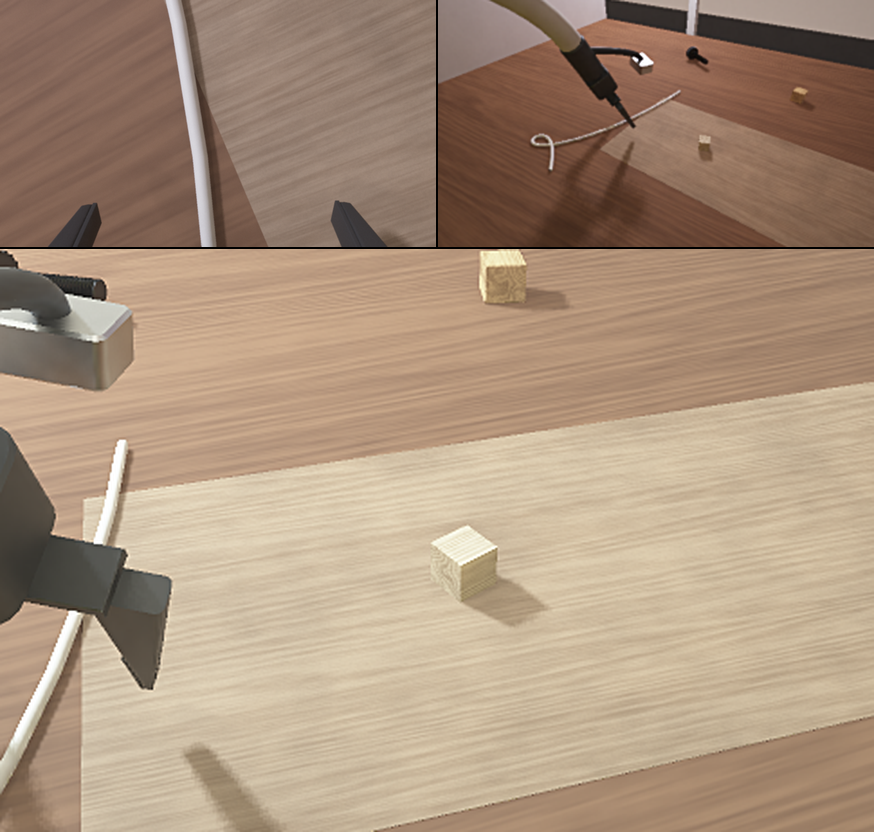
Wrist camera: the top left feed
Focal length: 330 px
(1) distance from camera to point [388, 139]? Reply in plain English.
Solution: Depth: 14.2 cm.
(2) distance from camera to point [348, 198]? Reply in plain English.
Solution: Depth: 14.5 cm.
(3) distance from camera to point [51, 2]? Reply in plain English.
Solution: Depth: 16.1 cm.
